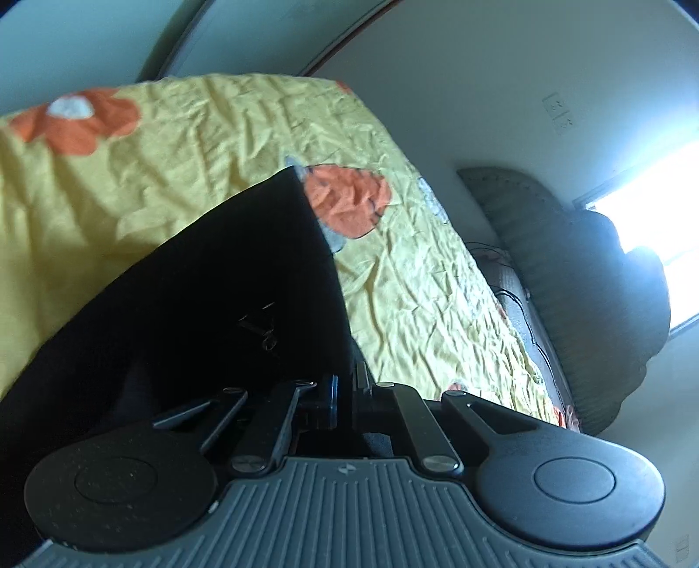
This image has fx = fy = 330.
Find a grey headboard. Give the pixel, then the depth in centimeters. Write "not visible" for anything that's not in the picture. [546, 245], 123.7 cm
What's the depth to the orange flower seen at [345, 197]? Write "not visible" for anything that's not in the picture. about 33.7 cm
Next, the distance between the yellow flowered bedspread seen at [197, 144] and the surface at [544, 107]. Write "not visible" for anything that's not in the picture. about 135.8 cm
